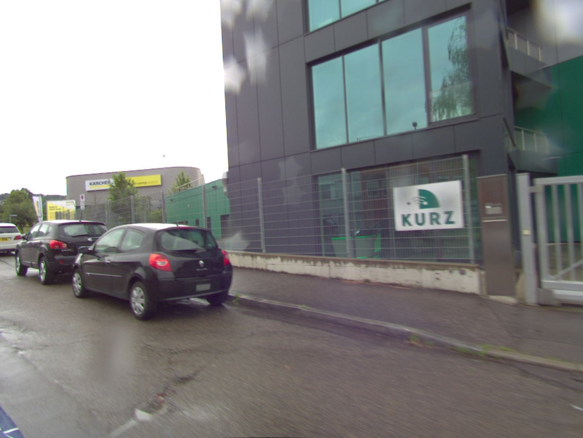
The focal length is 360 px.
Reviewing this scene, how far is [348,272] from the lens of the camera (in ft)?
26.3

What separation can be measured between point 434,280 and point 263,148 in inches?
361

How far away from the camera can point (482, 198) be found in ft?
21.6

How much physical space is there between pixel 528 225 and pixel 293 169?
841 cm

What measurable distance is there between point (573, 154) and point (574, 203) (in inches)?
565

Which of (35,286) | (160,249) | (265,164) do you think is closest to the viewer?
(160,249)

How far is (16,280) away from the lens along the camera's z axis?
907 centimetres

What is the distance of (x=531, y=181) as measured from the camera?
250 inches

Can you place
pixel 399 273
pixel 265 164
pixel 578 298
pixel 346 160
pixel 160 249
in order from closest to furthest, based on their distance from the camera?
pixel 160 249
pixel 578 298
pixel 399 273
pixel 346 160
pixel 265 164

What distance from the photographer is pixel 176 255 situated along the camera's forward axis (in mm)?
5488

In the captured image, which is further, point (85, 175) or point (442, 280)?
point (85, 175)

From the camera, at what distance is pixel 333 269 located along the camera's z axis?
821 centimetres

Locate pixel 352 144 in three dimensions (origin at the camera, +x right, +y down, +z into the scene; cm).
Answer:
(203, -241, 1229)

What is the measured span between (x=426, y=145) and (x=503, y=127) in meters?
1.96

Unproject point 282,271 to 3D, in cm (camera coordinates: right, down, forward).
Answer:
(-24, 125, 900)

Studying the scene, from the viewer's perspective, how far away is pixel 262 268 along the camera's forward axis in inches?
375

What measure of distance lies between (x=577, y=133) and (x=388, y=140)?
11.5m

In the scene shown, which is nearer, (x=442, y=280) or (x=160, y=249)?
(x=160, y=249)

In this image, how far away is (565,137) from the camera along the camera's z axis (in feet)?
58.1

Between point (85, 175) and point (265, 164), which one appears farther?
point (85, 175)

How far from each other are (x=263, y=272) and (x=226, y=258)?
3.15m

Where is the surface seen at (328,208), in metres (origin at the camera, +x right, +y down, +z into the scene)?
(0.83, -0.24, 8.40)

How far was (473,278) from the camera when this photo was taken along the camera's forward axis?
6.61 m
